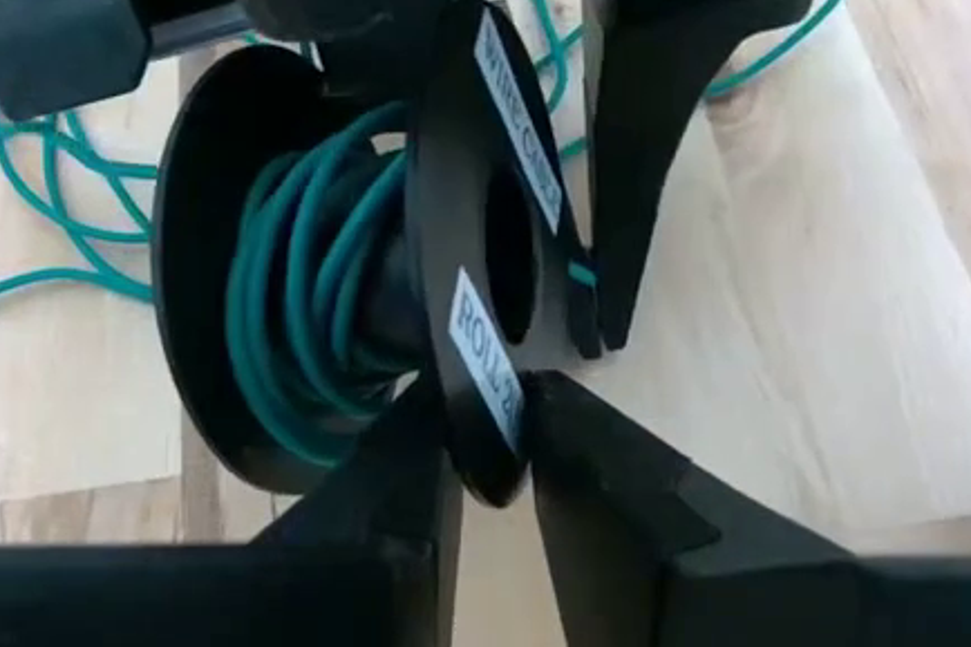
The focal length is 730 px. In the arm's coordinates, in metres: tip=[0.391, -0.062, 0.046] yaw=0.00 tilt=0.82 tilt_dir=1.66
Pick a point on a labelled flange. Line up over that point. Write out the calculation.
Labelled flange: at (479, 390)
Spot straight below the gripper: (498, 393)
Error right in the picture ~ -0.002 m
Error up in the picture ~ -0.005 m
Picture right, in the arm's axes = (cos(yaw), sin(yaw)) = (cos(0.00), sin(0.00)) = (1.000, 0.000)
Picture up, in the arm's axes = (-sin(yaw), cos(yaw)) = (0.000, 1.000)
Move = error right * picture right + error up * picture up = -0.002 * (1.000, 0.000) + (-0.005) * (0.000, 1.000) = (-0.002, -0.005) m
Target = tip + move = (0.391, -0.062) + (-0.002, -0.005) = (0.389, -0.067) m
Distance to move = sqrt((-0.002)**2 + (-0.005)**2) = 0.005 m
Lined up before the move (within 0.02 m)? 0.005 < 0.02, so yes
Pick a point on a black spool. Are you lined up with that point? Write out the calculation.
Black spool: at (455, 233)
Spot straight below the gripper: (498, 393)
Error right in the picture ~ -0.005 m
Error up in the picture ~ 0.013 m
Picture right, in the arm's axes = (cos(yaw), sin(yaw)) = (cos(0.00), sin(0.00)) = (1.000, 0.000)
Picture up, in the arm's axes = (-sin(yaw), cos(yaw)) = (0.000, 1.000)
Move = error right * picture right + error up * picture up = -0.005 * (1.000, 0.000) + 0.013 * (0.000, 1.000) = (-0.005, 0.013) m
Target = tip + move = (0.391, -0.062) + (-0.005, 0.013) = (0.386, -0.049) m
Distance to move = sqrt((-0.005)**2 + 0.013**2) = 0.014 m
Lined up (within 0.02 m)? 0.014 < 0.02, so yes
